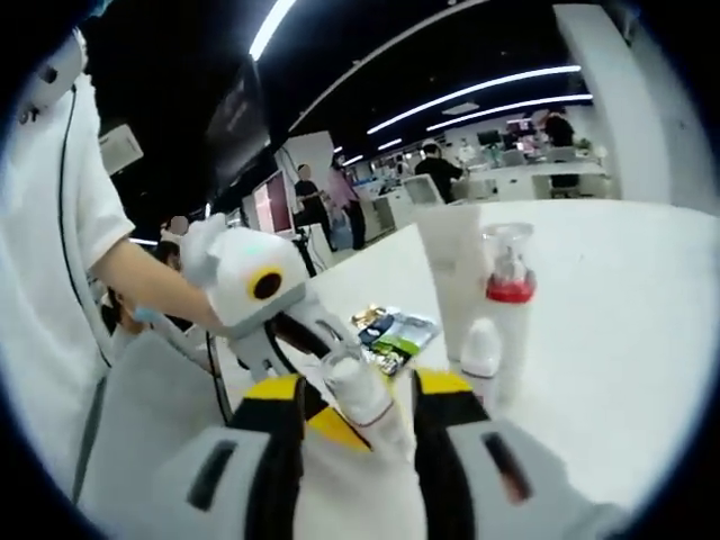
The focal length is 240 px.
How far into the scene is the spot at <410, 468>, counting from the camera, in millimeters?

Around 146mm.

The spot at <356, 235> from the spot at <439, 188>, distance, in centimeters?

Somewhere around 168.0cm.

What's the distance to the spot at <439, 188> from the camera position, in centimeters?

That's 214.6cm.

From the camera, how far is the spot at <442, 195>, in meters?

It's 2.168m away.

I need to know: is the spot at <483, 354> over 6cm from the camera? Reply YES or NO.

YES

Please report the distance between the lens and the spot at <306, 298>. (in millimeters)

It's roughly 191mm from the lens.

